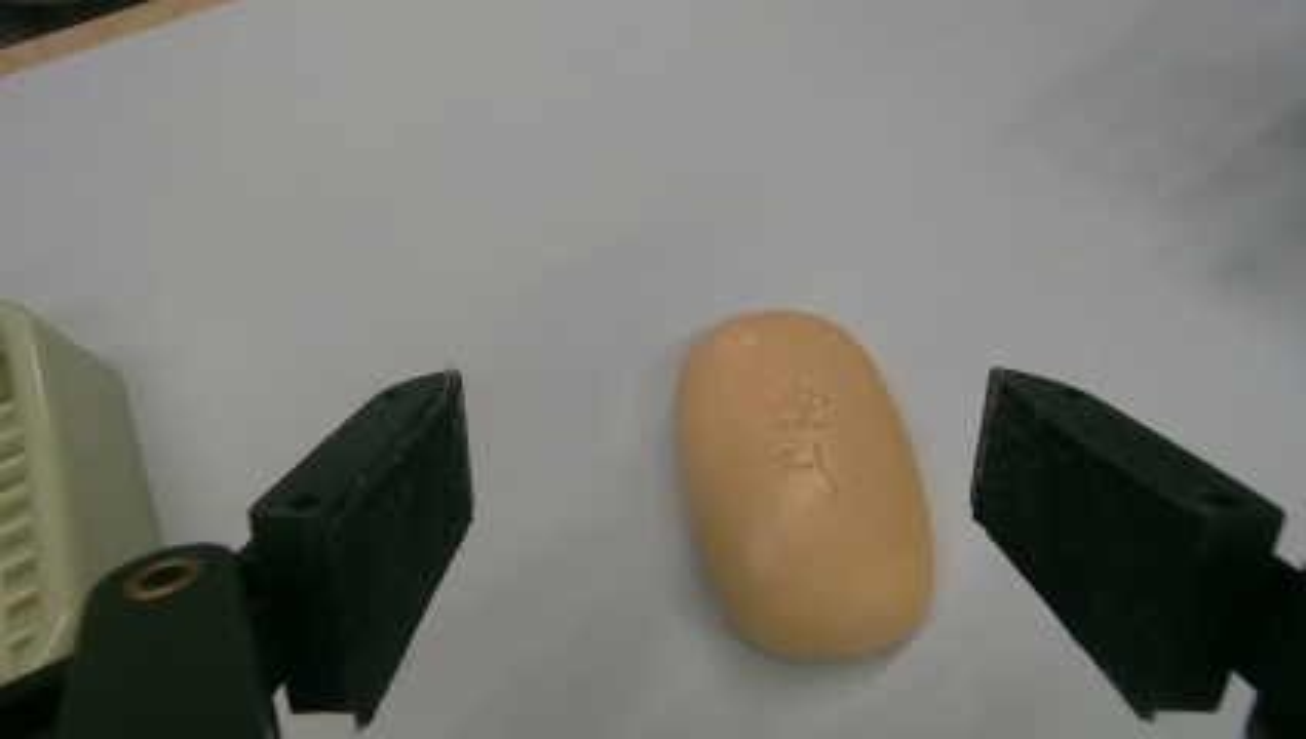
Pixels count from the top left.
(1) Planning a pinch grasp on the peach-coloured oval soap bar at (808,515): how wide is it?
Solution: 5.5 centimetres
(2) What would a ruler say the peach-coloured oval soap bar at (808,515) is, lengthwise?
Solution: 8.4 centimetres
